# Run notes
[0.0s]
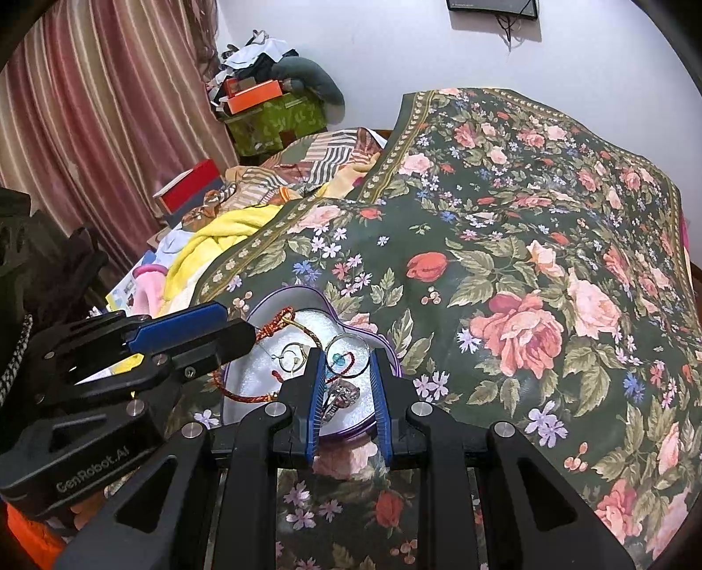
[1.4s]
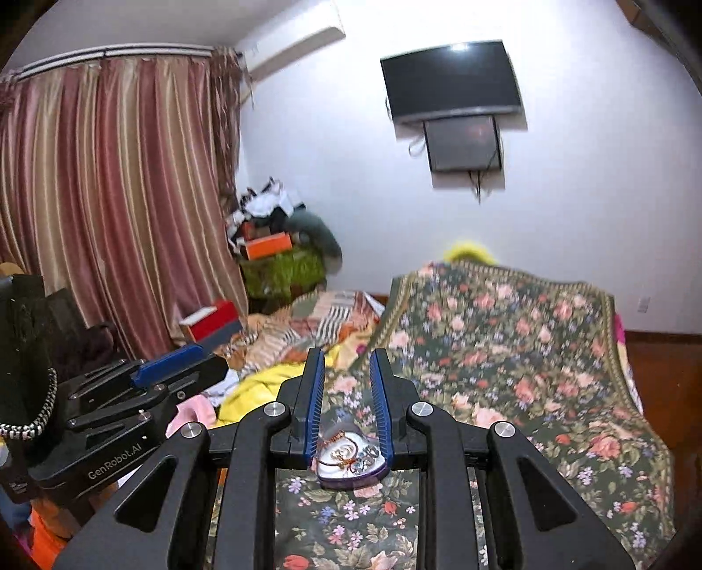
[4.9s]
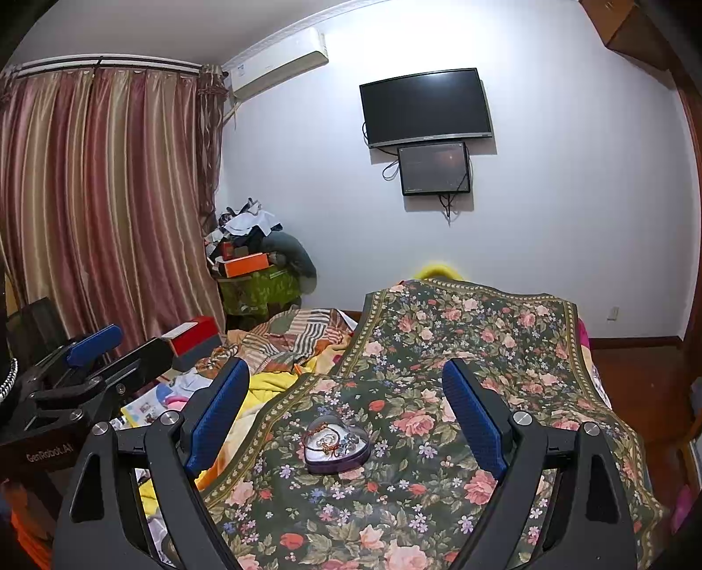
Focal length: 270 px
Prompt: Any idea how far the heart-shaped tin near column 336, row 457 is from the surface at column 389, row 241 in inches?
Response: Around 57.1 inches.

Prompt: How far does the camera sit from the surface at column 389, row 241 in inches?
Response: Around 65.3 inches.

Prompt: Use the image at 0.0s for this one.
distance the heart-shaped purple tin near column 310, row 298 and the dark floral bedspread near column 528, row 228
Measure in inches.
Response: Around 7.4 inches.

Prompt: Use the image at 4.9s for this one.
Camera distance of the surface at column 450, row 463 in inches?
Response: Around 11.9 inches.

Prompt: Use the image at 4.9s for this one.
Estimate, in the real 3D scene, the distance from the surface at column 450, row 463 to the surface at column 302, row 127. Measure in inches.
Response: Around 77.1 inches.

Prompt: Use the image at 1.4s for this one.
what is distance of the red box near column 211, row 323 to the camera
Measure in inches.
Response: Around 44.5 inches.

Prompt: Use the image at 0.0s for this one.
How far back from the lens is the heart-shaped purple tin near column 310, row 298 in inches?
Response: Around 6.6 inches.

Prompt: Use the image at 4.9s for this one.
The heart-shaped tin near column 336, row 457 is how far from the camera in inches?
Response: Around 12.8 inches.

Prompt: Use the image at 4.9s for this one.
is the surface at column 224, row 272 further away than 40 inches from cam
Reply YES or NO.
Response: YES.

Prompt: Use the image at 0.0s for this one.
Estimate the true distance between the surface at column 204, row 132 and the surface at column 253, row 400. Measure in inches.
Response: Around 67.5 inches.

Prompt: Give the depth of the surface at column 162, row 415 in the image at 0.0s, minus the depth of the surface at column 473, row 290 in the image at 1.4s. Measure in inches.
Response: -27.6 inches.

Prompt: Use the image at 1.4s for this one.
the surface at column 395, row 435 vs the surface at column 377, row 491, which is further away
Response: The surface at column 377, row 491.

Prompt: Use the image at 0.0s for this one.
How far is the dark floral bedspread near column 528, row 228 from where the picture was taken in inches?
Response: Around 7.7 inches.

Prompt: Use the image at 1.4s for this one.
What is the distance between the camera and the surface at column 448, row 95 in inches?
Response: Around 43.0 inches.

